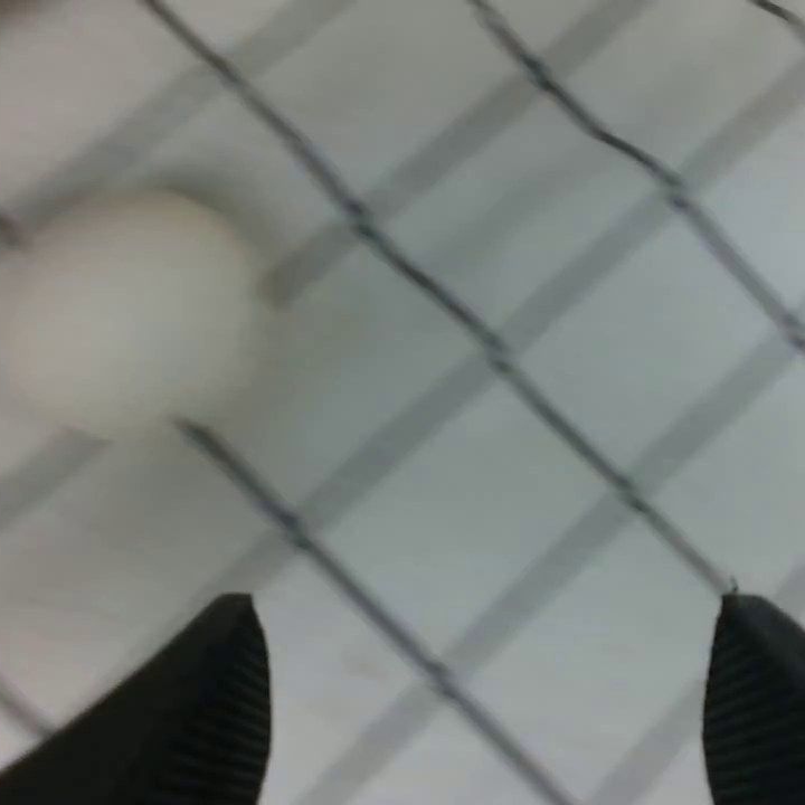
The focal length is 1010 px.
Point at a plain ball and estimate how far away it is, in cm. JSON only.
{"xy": [135, 311], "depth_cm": 14.7}
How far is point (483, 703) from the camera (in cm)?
17.7
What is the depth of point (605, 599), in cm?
18.5
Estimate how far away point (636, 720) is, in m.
0.182
